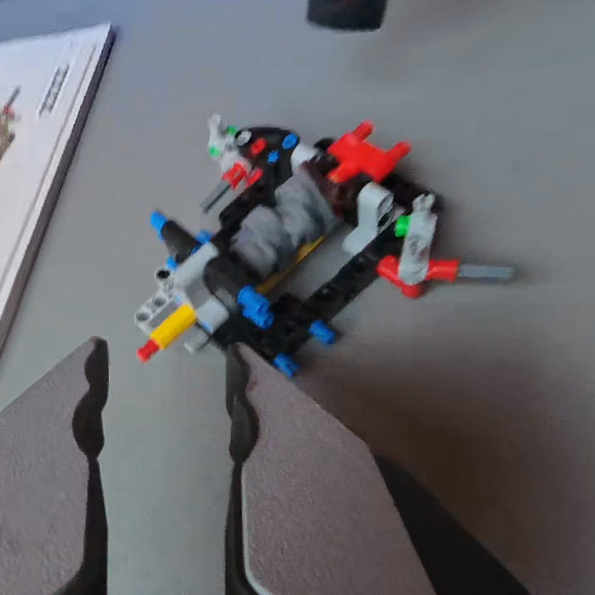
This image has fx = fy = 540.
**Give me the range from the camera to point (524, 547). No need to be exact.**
around 15 cm

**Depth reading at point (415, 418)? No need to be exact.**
around 18 cm

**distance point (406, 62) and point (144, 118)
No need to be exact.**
around 12 cm

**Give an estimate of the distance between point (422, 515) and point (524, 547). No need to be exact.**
around 9 cm

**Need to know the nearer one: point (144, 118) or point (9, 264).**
point (9, 264)

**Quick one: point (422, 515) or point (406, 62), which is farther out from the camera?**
point (406, 62)

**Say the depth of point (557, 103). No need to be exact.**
around 24 cm

